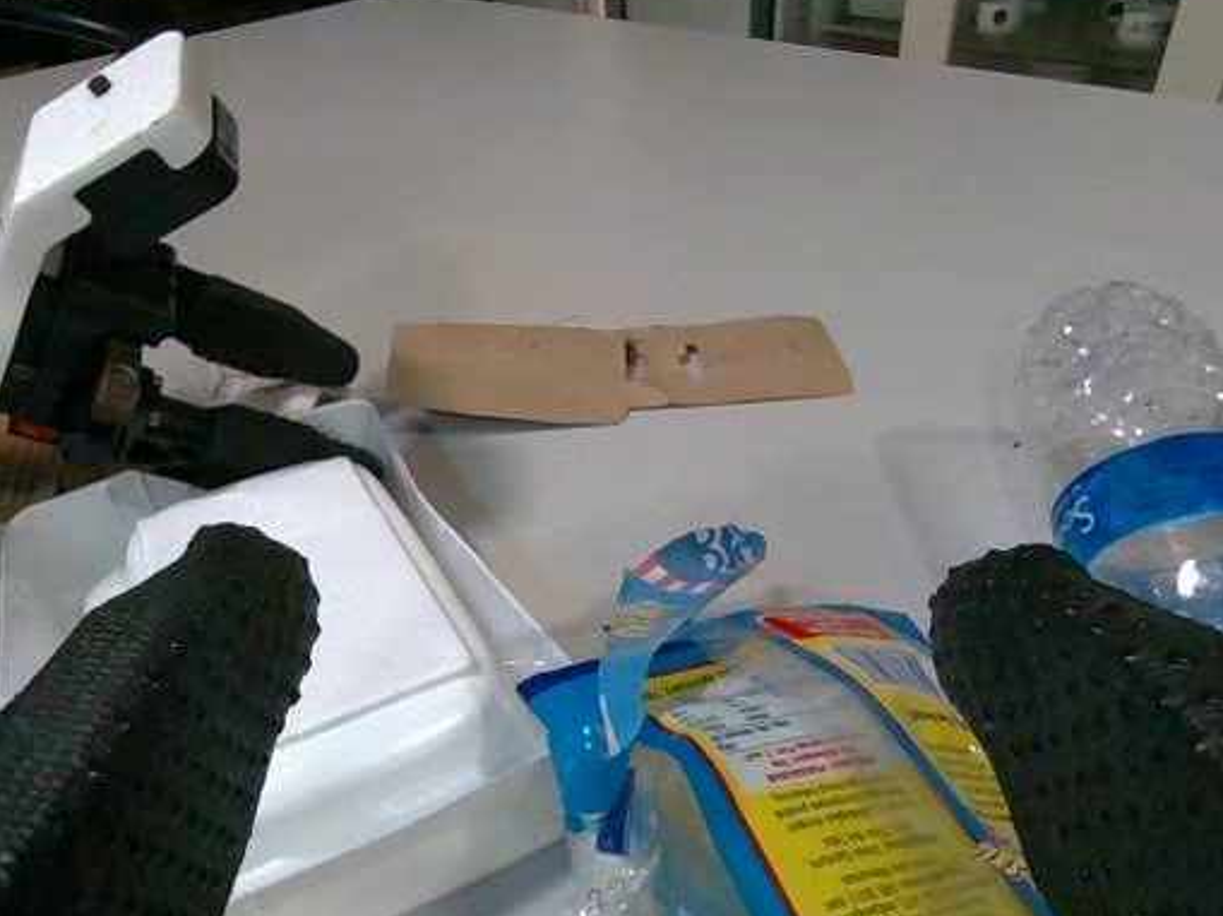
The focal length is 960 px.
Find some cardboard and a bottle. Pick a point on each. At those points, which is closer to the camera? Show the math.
Cardboard: at (585, 376), depth ≈ 33.2 cm
Bottle: at (1183, 508), depth ≈ 19.4 cm
Depths: 19.4 < 33.2
Closer: bottle
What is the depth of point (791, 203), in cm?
44.8
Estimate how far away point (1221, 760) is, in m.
0.063
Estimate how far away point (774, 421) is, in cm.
30.4
